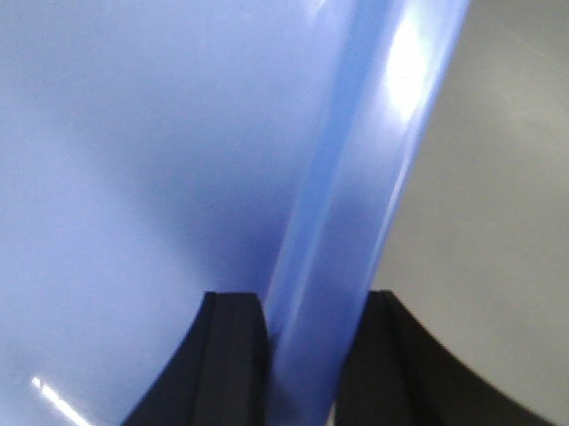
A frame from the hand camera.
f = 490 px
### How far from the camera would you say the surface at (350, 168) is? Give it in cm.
10.6 centimetres

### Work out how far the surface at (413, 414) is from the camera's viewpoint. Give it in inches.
2.8 inches

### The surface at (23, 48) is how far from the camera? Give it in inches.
5.6 inches

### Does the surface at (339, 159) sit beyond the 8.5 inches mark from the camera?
no

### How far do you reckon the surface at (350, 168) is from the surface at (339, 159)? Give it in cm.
0.7 centimetres

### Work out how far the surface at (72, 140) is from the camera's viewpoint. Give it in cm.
14.6 centimetres

